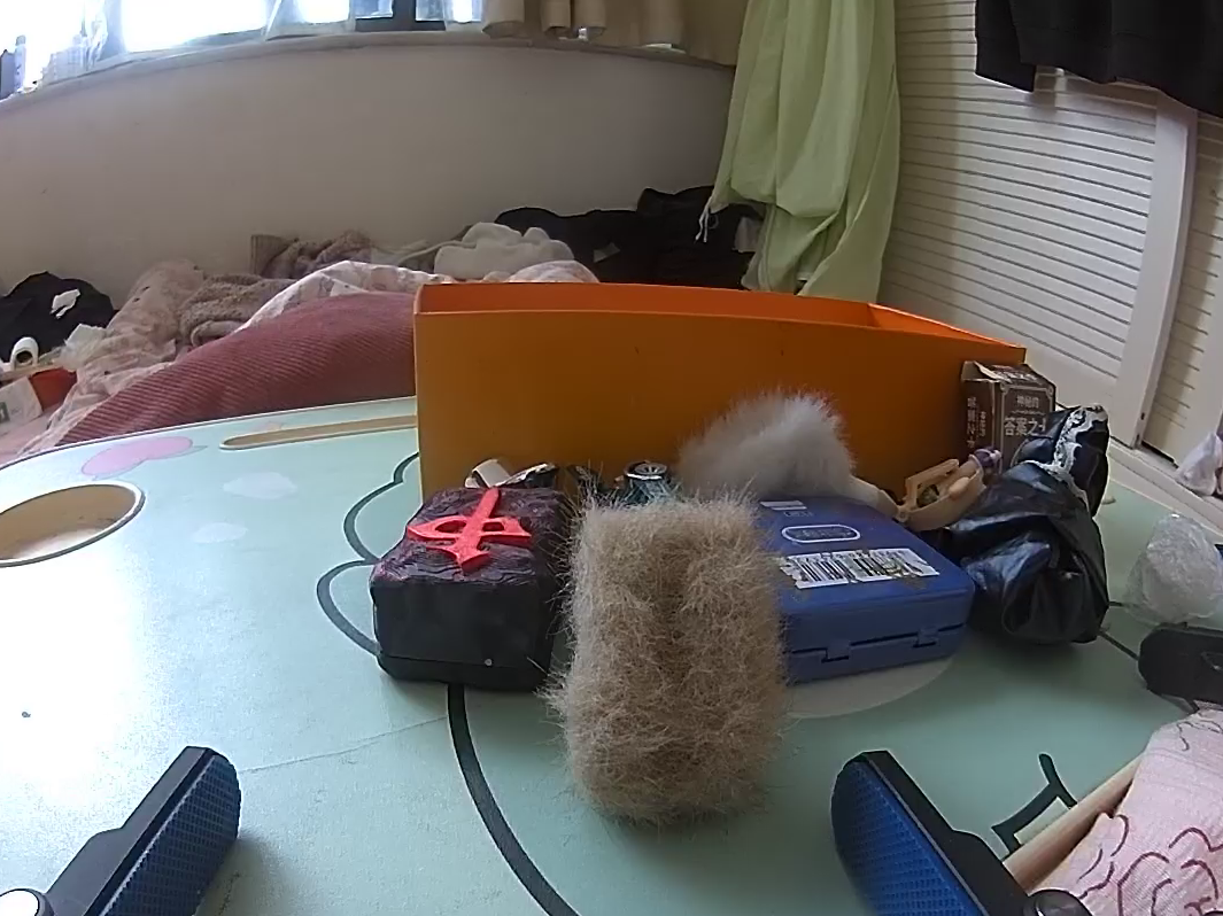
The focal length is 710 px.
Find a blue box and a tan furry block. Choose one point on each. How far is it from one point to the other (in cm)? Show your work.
Blue box: at (859, 591), depth ≈ 14.3 cm
Tan furry block: at (670, 660), depth ≈ 10.5 cm
Difference in the image plane ≈ 5.1 cm
Depth difference = 14.3 - 10.5 = 3.8 cm
Distance = √(difference in the image plane² + depth difference²) = √(5.1² + 3.8²) = 6.4 cm
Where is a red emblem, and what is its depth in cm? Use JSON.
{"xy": [472, 546], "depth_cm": 14.6}
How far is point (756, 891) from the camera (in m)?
0.100
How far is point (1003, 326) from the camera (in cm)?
82.8
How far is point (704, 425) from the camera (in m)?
0.200
